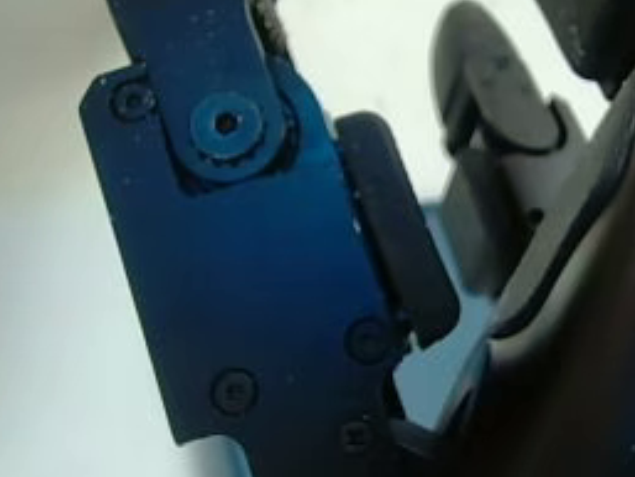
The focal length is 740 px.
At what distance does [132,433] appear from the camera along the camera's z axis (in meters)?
0.25

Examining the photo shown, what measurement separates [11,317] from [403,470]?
20.1 centimetres

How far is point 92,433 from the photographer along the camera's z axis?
24.3 centimetres

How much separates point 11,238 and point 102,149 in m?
0.19

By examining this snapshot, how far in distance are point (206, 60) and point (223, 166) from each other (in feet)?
0.03

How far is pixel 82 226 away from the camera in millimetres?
266

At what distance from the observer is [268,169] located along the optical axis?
7.1cm

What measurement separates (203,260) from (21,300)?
19.1 centimetres

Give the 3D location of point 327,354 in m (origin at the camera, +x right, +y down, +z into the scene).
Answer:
(0.001, 0.010, 0.068)

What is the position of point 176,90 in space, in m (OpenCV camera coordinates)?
(-0.013, -0.014, 0.072)

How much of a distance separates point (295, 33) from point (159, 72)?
0.30 meters

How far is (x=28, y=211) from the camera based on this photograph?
257mm

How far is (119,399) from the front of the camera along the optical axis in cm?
25.1

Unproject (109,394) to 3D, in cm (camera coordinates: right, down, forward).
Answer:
(-6.2, 4.8, 25.0)

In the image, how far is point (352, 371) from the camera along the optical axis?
0.07m

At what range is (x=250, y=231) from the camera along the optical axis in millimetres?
71

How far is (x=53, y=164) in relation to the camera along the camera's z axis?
259 millimetres
